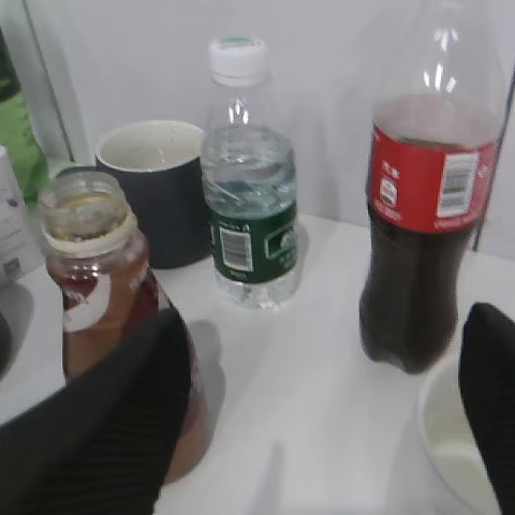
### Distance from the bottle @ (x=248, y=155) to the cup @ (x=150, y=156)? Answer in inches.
It comes to 5.5 inches.

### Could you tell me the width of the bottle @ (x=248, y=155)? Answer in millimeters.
Approximately 56 millimeters.

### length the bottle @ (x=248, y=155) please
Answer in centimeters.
Looks like 17.0 centimeters.

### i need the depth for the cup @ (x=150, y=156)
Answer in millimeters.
It's about 408 millimeters away.

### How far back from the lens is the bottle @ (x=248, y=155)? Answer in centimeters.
Close to 30.4 centimeters.

